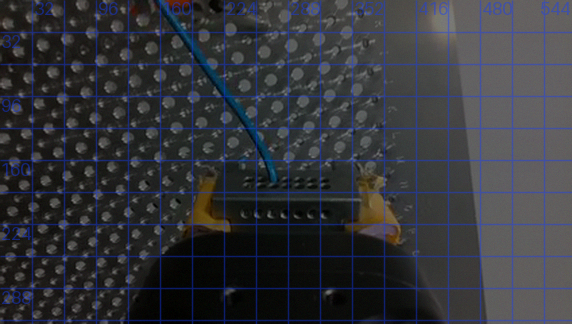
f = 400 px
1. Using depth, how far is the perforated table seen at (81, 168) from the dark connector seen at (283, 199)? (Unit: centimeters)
27.0
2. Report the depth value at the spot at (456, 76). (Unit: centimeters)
29.0
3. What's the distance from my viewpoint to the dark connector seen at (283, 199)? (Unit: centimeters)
11.6
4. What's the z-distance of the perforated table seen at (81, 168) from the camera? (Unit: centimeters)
33.0
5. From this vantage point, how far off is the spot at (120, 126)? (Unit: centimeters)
31.8
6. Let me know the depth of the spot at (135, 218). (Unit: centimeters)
34.0
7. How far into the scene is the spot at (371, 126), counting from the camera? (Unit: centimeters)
30.5
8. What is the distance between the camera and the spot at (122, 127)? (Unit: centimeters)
31.8
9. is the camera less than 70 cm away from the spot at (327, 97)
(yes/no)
Yes
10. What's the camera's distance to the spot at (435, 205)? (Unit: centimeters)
31.9
